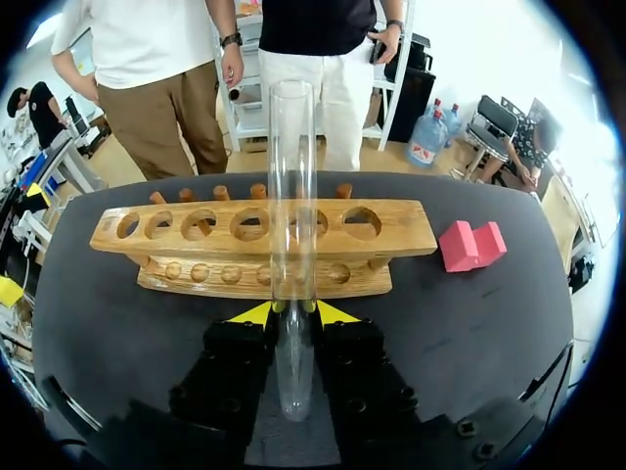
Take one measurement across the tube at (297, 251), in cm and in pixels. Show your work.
Physical size ~ 1.9 cm
Endpoints: (271, 251), (315, 251)
Apparent size = 315 - 271 = 44 px
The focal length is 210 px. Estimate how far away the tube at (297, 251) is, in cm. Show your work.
Depth = focal length * physical size / apparent size = 210 * 1.9 / 44 = 9.1 cm
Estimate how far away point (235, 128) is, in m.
1.328
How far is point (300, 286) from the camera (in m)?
0.088
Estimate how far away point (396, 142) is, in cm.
156.4
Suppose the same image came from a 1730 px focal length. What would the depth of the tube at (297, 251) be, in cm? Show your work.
Depth = focal length * physical size / apparent size = 1730 * 1.9 / 44 = 74.7 cm
